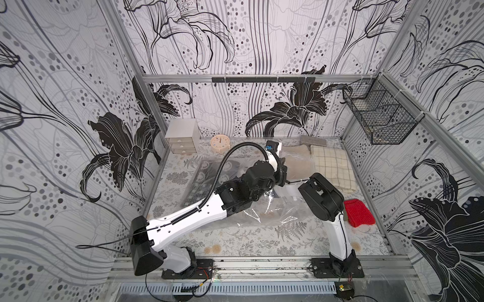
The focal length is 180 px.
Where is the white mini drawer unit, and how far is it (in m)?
(182, 135), 1.065 m
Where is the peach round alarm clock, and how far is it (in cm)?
(220, 143), 117.4 cm
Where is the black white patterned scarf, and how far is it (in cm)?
(210, 170), 90.4 cm
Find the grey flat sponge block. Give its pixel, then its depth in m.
(307, 140), 1.181 m
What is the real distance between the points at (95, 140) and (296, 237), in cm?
89.6
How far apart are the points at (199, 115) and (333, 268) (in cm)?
101.0
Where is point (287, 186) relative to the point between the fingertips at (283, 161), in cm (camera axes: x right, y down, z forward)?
1.8, 9.5, 1.8
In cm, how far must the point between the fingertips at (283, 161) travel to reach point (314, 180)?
12.4
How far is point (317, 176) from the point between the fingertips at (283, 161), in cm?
12.6
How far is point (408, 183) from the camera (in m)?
0.779
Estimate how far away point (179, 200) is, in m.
0.953
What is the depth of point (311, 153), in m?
1.094
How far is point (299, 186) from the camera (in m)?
0.608
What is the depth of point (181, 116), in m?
1.138
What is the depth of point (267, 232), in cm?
84.9
